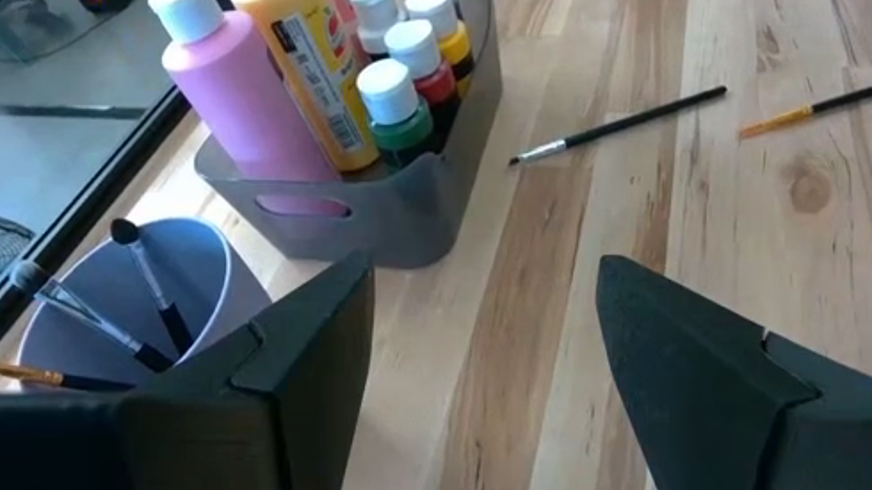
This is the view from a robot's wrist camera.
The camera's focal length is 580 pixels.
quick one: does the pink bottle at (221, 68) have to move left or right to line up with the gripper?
Right
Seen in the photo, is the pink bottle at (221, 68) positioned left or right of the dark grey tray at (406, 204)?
Left
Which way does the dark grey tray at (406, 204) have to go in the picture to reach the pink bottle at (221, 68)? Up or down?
Up
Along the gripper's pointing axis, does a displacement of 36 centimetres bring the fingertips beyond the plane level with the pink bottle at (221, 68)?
Yes
